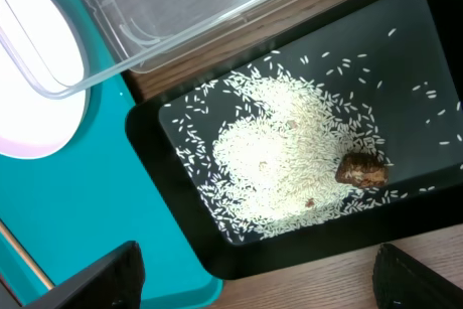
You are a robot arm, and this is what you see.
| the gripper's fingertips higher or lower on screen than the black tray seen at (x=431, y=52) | lower |
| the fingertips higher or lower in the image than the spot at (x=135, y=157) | lower |
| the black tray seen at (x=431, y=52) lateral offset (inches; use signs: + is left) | -5.2 |
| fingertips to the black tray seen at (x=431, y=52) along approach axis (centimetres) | 18.2 |
